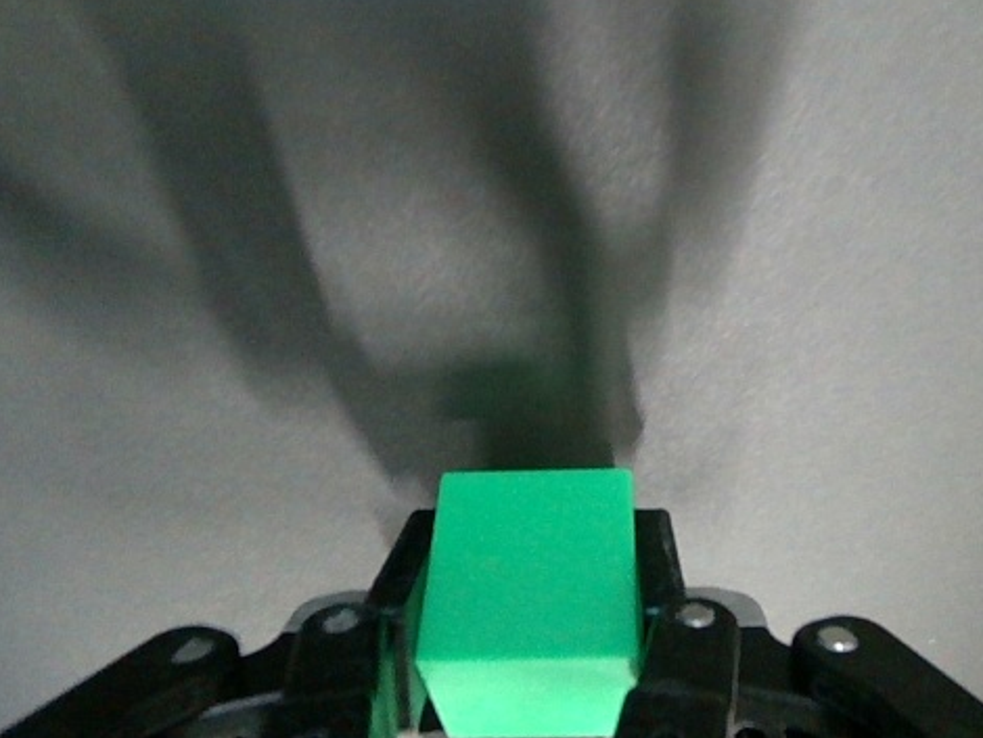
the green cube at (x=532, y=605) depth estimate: 128 millimeters.
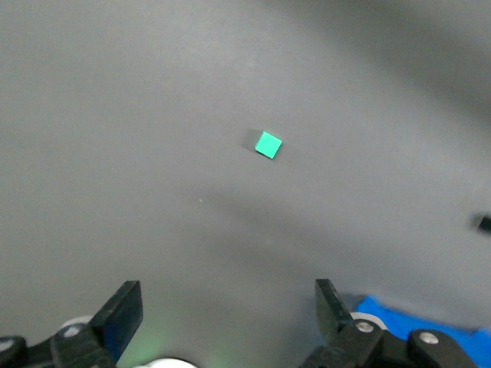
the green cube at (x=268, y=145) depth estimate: 524 millimeters.
